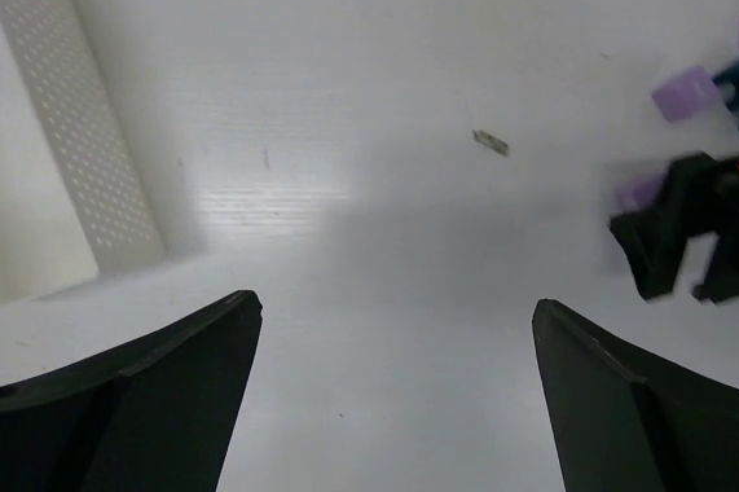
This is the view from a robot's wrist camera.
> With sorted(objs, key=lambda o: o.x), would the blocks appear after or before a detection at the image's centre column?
After.
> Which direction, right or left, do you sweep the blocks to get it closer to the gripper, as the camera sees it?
Left.
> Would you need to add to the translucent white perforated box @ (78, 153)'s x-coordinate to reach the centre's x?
Yes.
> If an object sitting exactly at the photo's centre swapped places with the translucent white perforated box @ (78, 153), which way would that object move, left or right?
Left.
